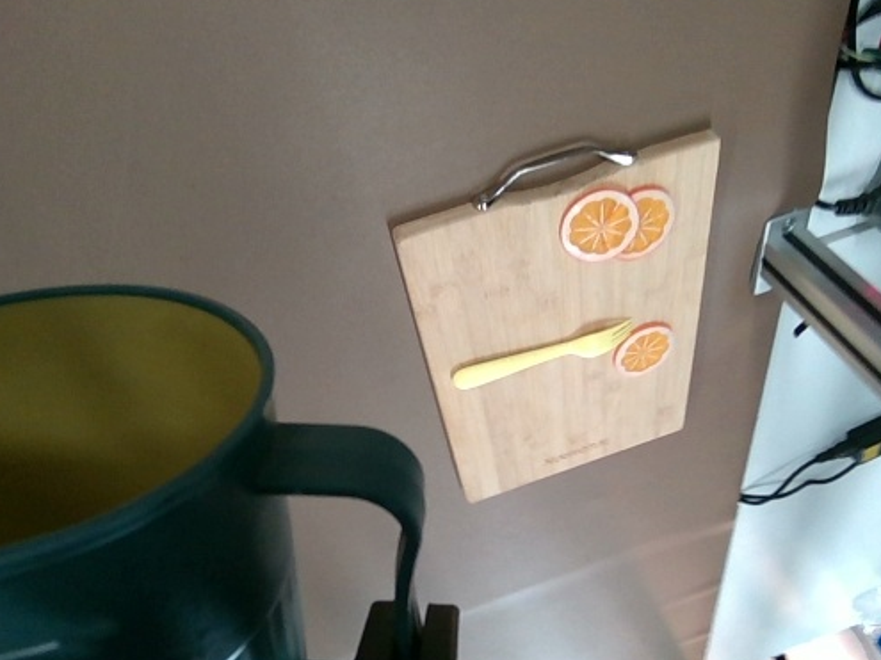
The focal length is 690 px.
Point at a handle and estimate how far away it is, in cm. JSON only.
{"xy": [476, 374], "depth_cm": 56.2}
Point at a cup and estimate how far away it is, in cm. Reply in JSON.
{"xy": [88, 458], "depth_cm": 16.5}
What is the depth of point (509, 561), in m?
0.85
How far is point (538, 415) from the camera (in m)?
0.63
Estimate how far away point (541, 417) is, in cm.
63.8
